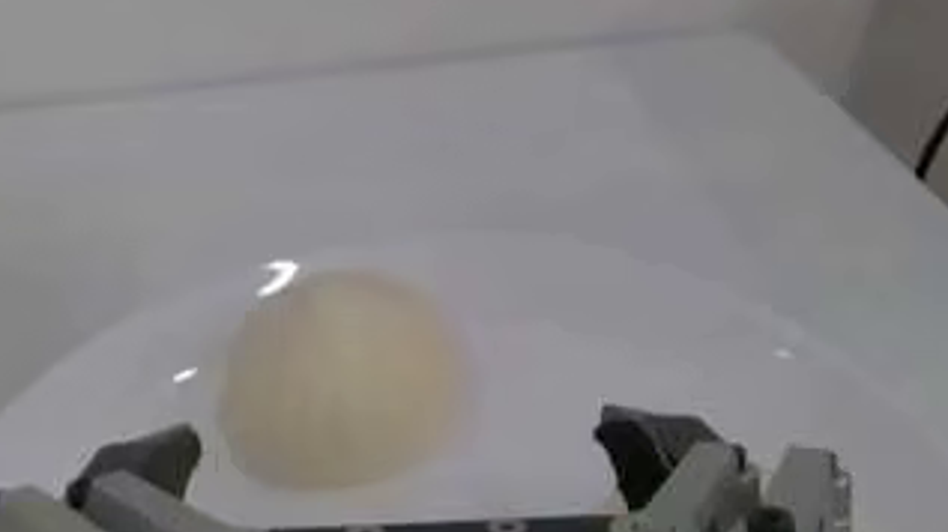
<question>Grasp planning: width of the baozi @ (345, 375)? No need to be exact.</question>
<answer>87 mm.</answer>
<question>How far from the camera would you say the baozi @ (345, 375) is? No need to be exact.</question>
<answer>341 mm.</answer>
